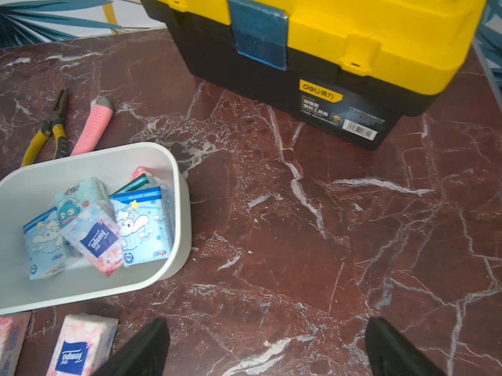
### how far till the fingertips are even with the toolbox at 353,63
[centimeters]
Estimated 17.6 centimeters.

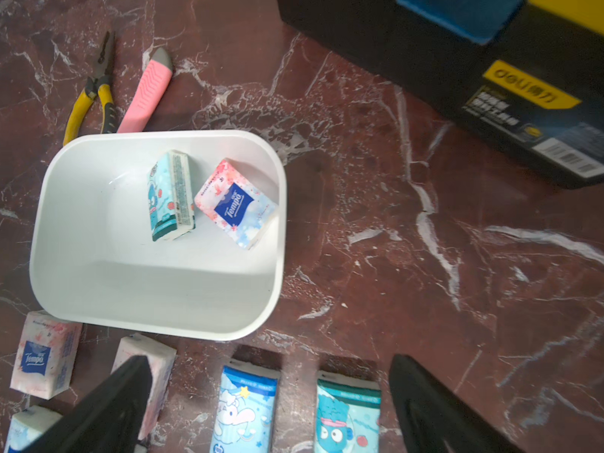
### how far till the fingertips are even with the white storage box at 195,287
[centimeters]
Estimated 15.2 centimeters.

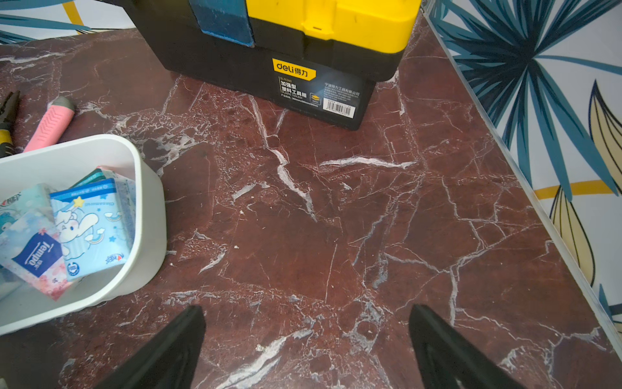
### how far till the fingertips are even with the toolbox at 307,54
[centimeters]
Estimated 19.2 centimeters.

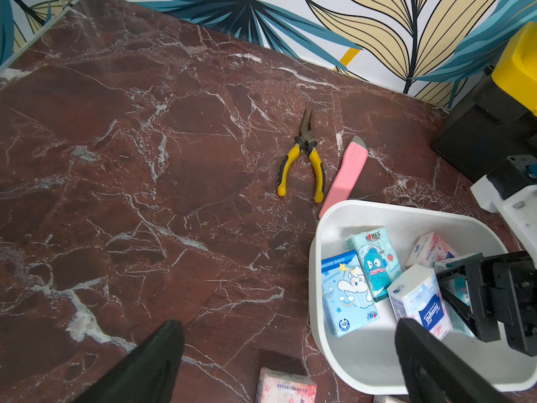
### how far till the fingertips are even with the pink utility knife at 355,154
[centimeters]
Estimated 27.8 centimeters.

